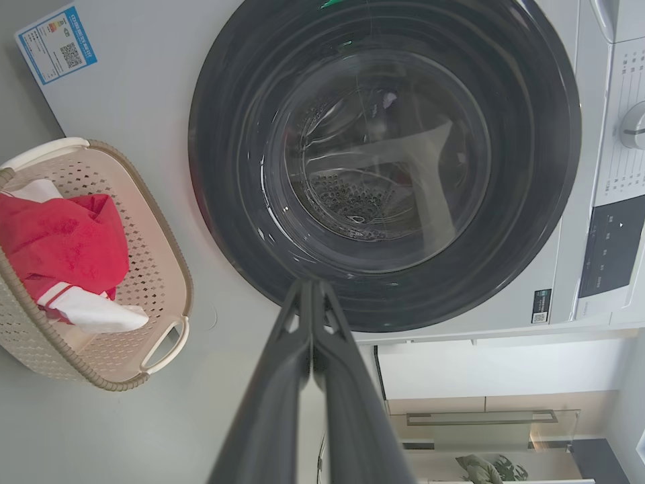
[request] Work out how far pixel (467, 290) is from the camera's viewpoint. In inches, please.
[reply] 16.8
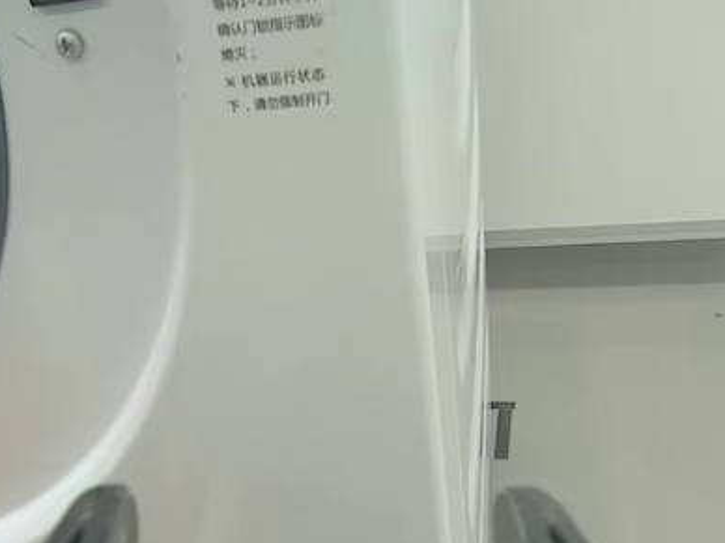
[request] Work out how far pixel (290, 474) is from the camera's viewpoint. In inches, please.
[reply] 12.0
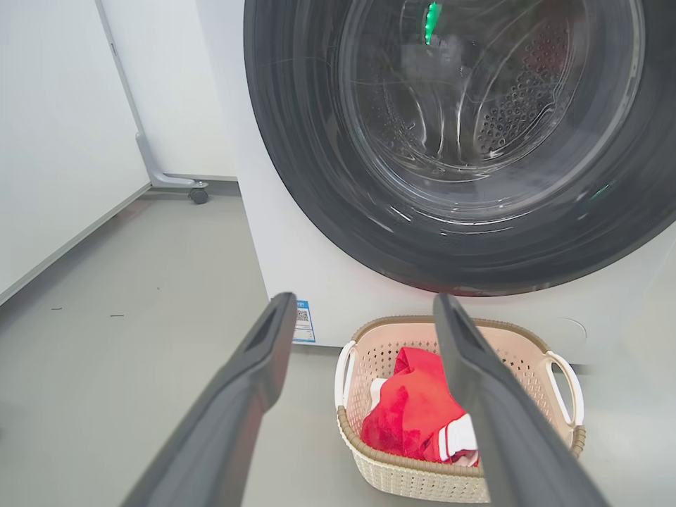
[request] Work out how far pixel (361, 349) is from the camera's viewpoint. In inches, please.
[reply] 19.0
